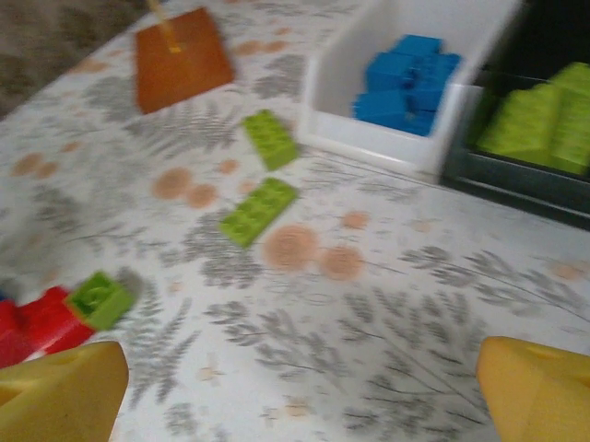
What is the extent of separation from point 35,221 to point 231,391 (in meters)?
0.282

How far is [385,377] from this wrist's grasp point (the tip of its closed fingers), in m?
0.135

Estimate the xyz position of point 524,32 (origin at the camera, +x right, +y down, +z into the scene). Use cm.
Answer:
(17.2, -14.3, 27.0)

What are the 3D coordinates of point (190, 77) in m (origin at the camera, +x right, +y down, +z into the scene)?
(-0.128, -0.170, 0.426)

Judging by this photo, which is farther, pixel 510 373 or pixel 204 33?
pixel 204 33

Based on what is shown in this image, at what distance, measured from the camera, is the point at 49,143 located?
442mm

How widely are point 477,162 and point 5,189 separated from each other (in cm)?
47.7

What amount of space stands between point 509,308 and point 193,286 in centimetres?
21.4

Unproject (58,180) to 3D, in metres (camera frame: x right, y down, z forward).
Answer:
(-0.261, -0.044, 0.390)

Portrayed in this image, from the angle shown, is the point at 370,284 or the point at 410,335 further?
the point at 370,284

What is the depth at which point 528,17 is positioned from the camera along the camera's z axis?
263mm

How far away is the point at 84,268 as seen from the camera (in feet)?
1.003

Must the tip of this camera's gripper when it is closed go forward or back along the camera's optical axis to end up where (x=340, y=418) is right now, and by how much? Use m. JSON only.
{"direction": "forward", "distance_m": 0.105}

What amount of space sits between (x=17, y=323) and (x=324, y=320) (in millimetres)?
215

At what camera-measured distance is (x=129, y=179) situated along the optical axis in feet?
1.195

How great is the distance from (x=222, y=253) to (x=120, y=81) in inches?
14.20

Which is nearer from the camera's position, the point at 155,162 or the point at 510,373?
the point at 510,373

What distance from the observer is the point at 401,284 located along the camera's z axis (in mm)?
238

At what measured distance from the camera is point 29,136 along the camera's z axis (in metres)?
0.462

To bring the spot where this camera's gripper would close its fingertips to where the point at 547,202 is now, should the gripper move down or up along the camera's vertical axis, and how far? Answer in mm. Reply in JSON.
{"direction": "up", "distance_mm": 47}

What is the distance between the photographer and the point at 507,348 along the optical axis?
0.082 meters

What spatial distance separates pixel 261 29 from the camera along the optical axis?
501 millimetres

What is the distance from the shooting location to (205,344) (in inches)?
9.52

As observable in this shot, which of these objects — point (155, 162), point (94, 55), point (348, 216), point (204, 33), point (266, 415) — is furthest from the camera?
point (94, 55)

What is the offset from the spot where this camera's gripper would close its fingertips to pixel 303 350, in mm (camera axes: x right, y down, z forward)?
(3, 46, 132)

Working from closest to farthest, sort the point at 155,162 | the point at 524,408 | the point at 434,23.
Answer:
the point at 524,408 < the point at 434,23 < the point at 155,162

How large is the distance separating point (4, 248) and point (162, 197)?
0.539 ft
